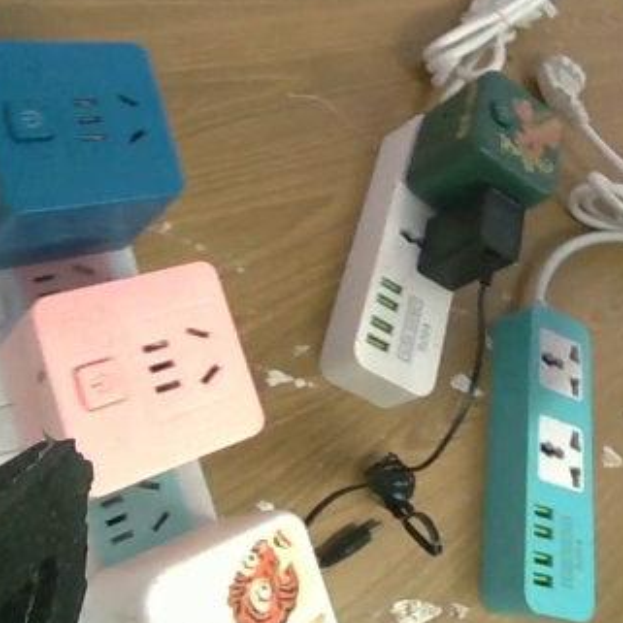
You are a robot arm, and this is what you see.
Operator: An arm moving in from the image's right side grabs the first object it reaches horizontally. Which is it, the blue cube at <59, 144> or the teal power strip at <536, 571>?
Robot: The teal power strip.
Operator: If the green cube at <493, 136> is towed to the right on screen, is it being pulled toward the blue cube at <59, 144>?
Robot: No.
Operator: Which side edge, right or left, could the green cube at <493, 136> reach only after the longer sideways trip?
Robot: Left.
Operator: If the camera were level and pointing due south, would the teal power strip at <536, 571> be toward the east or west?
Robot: West.
